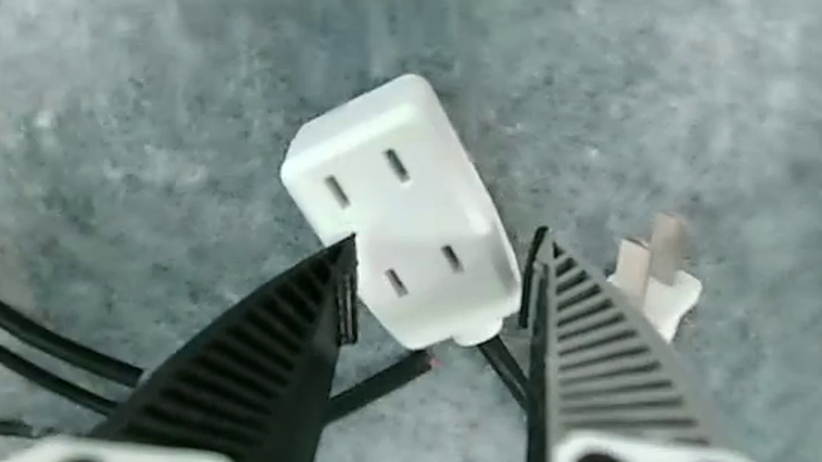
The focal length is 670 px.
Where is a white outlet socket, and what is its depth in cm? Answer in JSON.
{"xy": [391, 198], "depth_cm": 12.0}
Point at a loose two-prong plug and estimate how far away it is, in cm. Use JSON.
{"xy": [655, 274], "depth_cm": 14.2}
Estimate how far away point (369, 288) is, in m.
0.128
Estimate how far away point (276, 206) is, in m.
0.144
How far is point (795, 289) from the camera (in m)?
0.141
